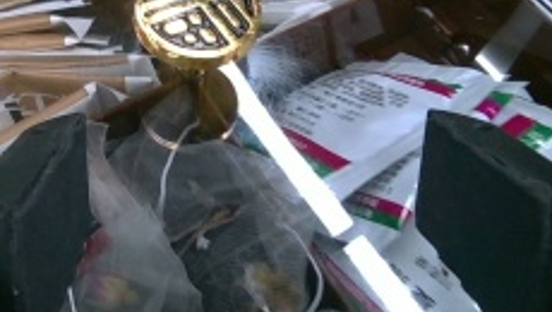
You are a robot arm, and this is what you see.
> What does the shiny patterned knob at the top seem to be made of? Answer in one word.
Metal
> Report the depth value at the gold knob near 198,15. In mm, please. Answer in JSON.
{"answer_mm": 129}
> camera distance: the spot at 162,78 less than the spot at 128,255? Answer in JSON.
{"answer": false}
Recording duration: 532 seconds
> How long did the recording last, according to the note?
532 seconds
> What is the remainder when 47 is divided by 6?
The remainder is 5.
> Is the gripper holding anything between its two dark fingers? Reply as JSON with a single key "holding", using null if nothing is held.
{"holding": null}
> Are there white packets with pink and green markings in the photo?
Yes, on the right side.
> Between the spot at 109,303 and the gold knob near 198,15, how far is it? In mm, please. Answer in JSON.
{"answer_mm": 73}
> which of the spot at 109,303 and the spot at 514,66 does the camera see from farther away
Answer in JSON.
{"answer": "spot at 514,66"}
